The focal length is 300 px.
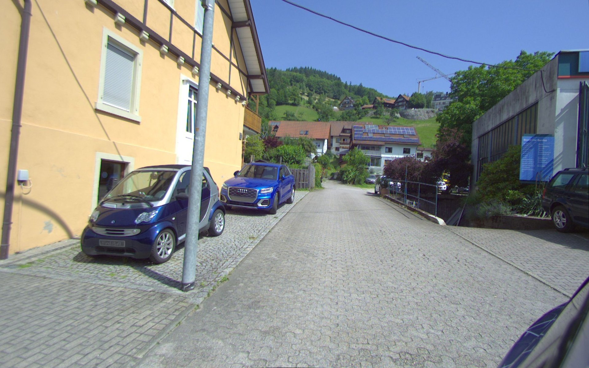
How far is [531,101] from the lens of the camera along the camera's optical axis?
11.9 m

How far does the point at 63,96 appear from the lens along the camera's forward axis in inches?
239

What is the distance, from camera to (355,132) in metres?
72.0

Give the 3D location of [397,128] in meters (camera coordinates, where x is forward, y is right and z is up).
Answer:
(72.51, 25.49, 11.80)

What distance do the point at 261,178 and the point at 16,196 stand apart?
234 inches

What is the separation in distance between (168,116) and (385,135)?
6724 cm

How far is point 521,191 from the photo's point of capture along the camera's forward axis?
1015 centimetres

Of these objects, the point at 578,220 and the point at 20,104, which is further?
the point at 578,220

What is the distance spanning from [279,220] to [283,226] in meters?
0.77

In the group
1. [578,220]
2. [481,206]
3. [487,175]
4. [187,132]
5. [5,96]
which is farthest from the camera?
[487,175]

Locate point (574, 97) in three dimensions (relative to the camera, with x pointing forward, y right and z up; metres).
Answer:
(9.80, 9.12, 2.57)

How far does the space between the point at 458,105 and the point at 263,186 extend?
43.5 m

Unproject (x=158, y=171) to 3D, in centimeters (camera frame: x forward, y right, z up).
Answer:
(564, -245, 16)

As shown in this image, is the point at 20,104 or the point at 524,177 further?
the point at 524,177

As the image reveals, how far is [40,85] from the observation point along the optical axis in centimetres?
565

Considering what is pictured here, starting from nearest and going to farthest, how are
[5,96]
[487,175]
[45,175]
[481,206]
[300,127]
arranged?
[5,96] < [45,175] < [481,206] < [487,175] < [300,127]

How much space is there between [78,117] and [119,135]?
3.58 ft

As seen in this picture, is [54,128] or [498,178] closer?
[54,128]

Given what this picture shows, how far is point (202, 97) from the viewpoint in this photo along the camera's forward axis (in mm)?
3874

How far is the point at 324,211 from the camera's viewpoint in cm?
1061

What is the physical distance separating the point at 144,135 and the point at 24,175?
3076 millimetres

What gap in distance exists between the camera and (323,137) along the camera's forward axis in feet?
246

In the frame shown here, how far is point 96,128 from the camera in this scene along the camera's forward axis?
22.3 ft
